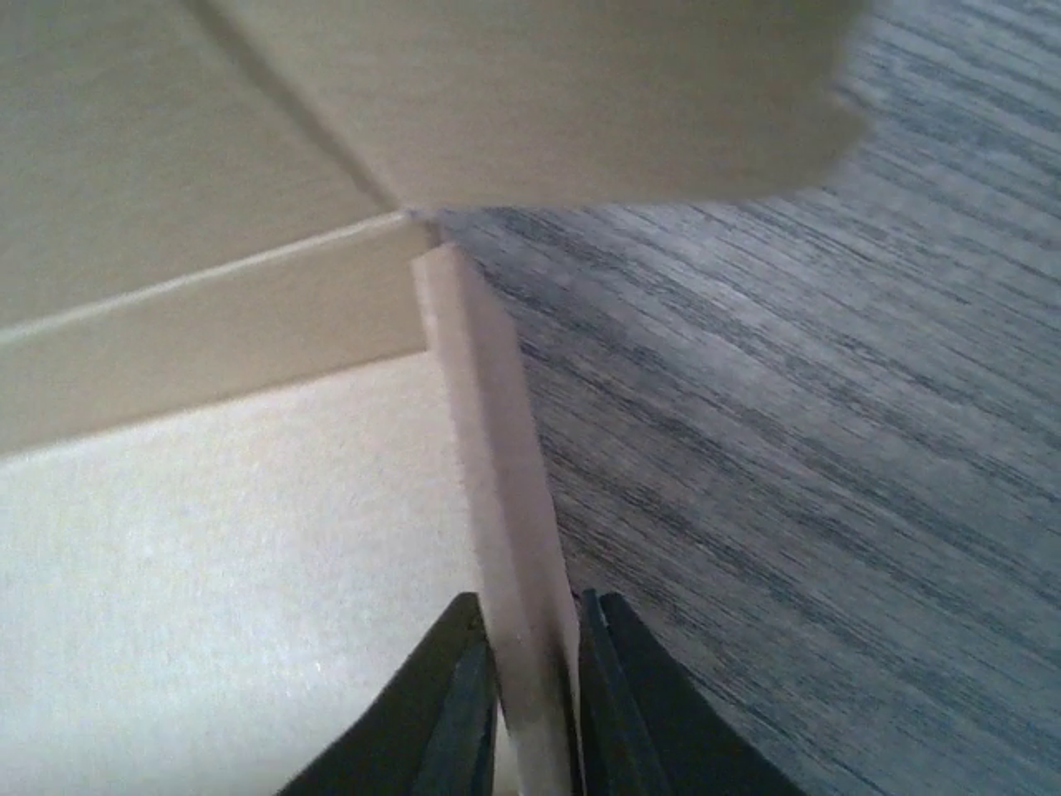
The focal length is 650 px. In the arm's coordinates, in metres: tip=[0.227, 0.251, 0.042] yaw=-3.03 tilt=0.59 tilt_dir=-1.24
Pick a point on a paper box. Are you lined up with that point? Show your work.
Paper box: pixel (271, 448)
Where the gripper would land: (538, 631)
Error right in the picture ≈ -0.061 m
Error up in the picture ≈ 0.029 m
Picture right, in the arm's axes = (cos(yaw), sin(yaw)) = (cos(-3.03), sin(-3.03)) = (-0.994, -0.111)
Picture up, in the arm's axes = (-sin(yaw), cos(yaw)) = (0.111, -0.994)
Move = error right · picture right + error up · picture up = -0.061 · (-0.994, -0.111) + 0.029 · (0.111, -0.994) = (0.064, -0.022) m
New position = tip + move = (0.227, 0.251) + (0.064, -0.022) = (0.291, 0.229) m
Distance to move = √(0.064² + (-0.022)²) = 0.068 m
Lined up (within 0.02 m)? 0.068 ≥ 0.02, so no
